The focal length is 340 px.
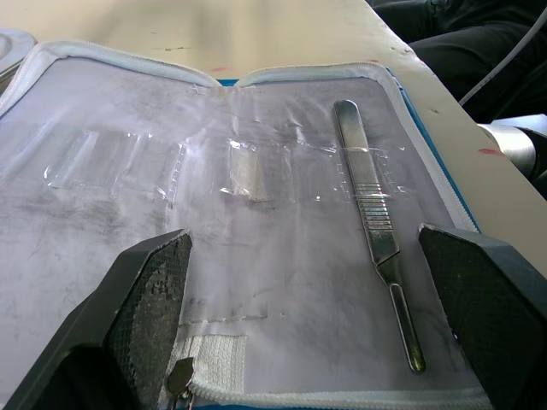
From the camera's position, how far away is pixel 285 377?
0.246 ft

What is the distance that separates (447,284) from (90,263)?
0.096 m

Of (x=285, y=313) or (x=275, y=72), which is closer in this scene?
(x=285, y=313)

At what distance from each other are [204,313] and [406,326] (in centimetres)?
5.1

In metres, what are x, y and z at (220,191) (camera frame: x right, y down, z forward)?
(-0.019, -0.004, 0.116)

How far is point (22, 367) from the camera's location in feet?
0.243

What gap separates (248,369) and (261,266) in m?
0.028

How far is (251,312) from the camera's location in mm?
86

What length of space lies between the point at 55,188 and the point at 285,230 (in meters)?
0.080

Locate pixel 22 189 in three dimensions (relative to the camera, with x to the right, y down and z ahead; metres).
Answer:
(-0.085, -0.005, 0.112)

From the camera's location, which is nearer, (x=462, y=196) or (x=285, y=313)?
(x=285, y=313)

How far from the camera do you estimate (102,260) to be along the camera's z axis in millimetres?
95

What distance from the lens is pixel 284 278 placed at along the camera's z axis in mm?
93

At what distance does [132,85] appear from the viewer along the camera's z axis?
164mm

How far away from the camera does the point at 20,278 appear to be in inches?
3.50

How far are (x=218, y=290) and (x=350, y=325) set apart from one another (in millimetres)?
36

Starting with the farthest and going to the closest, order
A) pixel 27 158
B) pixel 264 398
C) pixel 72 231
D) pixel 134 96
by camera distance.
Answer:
1. pixel 134 96
2. pixel 27 158
3. pixel 72 231
4. pixel 264 398

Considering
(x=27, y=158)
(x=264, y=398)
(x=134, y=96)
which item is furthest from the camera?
(x=134, y=96)

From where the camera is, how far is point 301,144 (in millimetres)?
133

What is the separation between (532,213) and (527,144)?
0.241 meters

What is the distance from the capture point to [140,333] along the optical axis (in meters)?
0.065

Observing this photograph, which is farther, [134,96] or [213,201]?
[134,96]

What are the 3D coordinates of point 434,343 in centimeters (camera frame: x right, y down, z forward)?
(3.9, 3.4, 8.2)
